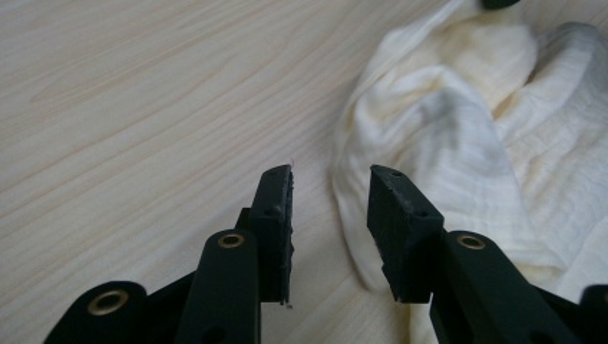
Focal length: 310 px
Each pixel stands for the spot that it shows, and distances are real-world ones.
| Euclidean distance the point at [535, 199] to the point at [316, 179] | 0.114 metres |
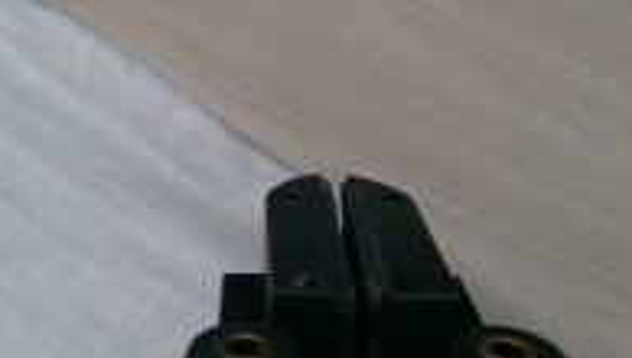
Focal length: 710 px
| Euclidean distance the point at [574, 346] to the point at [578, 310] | 0.009 metres |
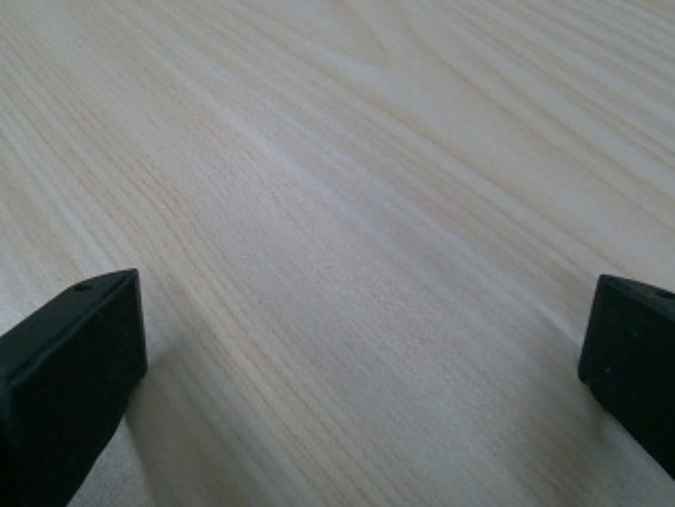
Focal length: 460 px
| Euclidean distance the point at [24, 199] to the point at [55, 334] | 0.075 metres |
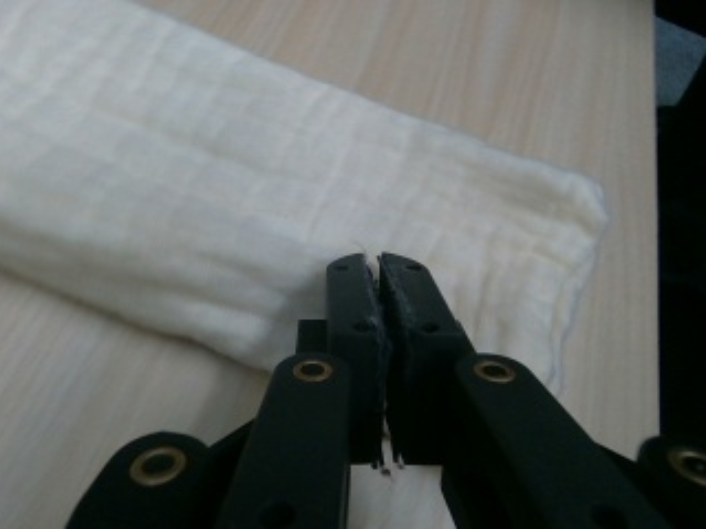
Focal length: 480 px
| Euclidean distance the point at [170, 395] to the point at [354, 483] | 0.044 metres |
